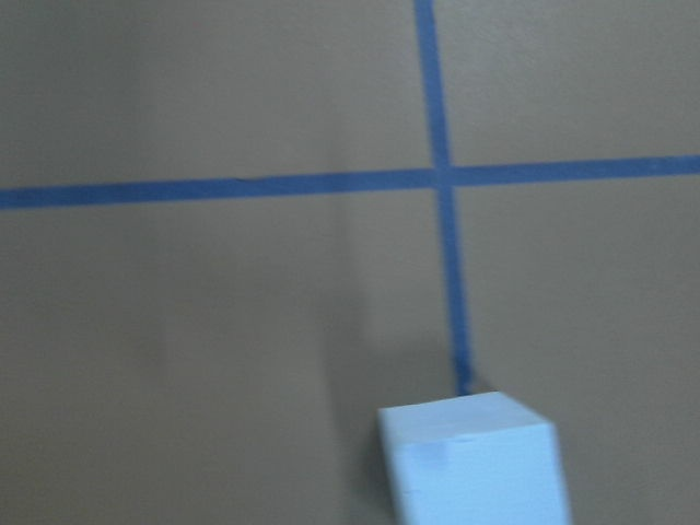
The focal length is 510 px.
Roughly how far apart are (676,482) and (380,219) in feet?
0.646

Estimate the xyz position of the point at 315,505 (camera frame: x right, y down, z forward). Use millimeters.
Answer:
(-17, 117, 245)

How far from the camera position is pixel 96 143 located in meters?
0.248

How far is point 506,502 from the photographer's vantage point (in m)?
0.200

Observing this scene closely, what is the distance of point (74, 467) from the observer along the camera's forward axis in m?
0.243

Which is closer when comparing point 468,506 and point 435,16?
point 468,506

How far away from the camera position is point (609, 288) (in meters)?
0.250

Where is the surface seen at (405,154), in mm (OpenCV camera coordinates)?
(27, -54, 248)

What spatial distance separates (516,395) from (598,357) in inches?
1.76

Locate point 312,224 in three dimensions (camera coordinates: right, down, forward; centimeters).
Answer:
(-1.8, -1.9, 24.6)

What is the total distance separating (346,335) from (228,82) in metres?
0.136

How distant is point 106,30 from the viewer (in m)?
0.251

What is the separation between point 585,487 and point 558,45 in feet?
0.724

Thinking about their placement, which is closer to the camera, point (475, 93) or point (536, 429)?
point (536, 429)

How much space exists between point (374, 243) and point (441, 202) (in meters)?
0.039

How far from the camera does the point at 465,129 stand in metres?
0.252

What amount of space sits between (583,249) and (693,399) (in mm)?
93

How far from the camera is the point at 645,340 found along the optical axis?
0.824ft

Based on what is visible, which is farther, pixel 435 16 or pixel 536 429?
pixel 435 16

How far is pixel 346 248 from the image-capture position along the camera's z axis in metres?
0.245

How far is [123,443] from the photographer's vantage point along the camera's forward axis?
9.62 inches
